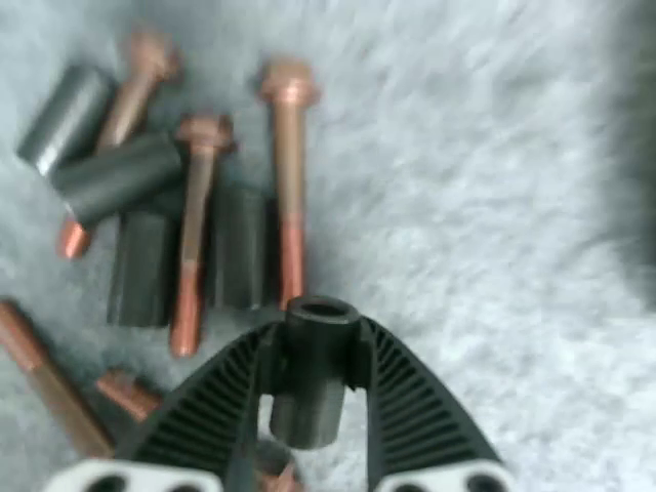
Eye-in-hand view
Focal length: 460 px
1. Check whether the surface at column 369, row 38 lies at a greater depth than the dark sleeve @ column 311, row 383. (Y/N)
Y.
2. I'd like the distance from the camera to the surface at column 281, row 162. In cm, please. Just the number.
13.8
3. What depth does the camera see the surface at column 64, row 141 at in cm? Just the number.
14.2
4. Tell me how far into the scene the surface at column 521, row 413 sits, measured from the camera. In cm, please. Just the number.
13.7
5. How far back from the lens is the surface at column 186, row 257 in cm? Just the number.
13.9
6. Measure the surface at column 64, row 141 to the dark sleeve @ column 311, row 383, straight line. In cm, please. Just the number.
10.5
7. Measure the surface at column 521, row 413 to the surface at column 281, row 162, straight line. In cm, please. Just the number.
10.3
